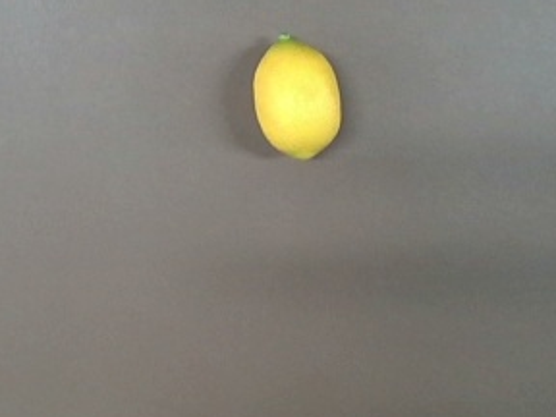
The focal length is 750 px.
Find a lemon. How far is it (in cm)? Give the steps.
Location: (296, 89)
Opposite edges: (290, 36), (303, 159)
Apparent size = √((303 - 290)² + (159 - 36)²) = 124 px
Physical size ≈ 9.1 cm
Depth = focal length × physical size / apparent size = 750 × 9.1 / 124 = 55.0 cm
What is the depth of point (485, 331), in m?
0.621
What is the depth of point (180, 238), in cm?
61.1
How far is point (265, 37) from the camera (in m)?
0.584
